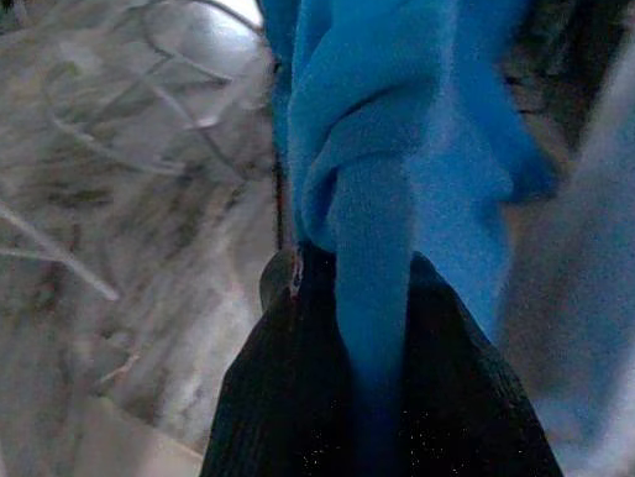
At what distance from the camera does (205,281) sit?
100.4 centimetres

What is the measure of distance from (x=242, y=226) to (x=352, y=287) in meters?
1.044

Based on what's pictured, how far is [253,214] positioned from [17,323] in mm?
517

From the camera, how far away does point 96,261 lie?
3.447 ft

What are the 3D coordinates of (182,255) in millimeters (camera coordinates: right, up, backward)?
(-286, -35, -1052)

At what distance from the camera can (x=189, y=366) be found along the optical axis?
88.9 cm

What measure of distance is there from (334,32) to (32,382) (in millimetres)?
998

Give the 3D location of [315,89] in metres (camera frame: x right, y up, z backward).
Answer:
(0.000, 0.022, -0.073)

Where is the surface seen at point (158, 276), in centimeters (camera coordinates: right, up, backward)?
(-32.6, -7.7, -101.9)

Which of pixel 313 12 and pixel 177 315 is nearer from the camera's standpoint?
pixel 313 12

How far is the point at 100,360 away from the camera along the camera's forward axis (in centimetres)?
90.4

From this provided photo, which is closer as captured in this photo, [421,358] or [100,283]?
[421,358]

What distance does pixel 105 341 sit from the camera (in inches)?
36.50

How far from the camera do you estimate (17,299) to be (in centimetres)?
99.4

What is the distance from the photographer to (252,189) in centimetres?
116.5

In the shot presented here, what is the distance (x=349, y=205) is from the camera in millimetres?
65

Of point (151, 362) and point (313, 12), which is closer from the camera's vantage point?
point (313, 12)

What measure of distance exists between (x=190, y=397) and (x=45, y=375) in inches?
10.93

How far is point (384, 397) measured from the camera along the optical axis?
2.42 inches

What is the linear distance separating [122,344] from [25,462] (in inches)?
9.44

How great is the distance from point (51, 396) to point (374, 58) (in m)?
0.972
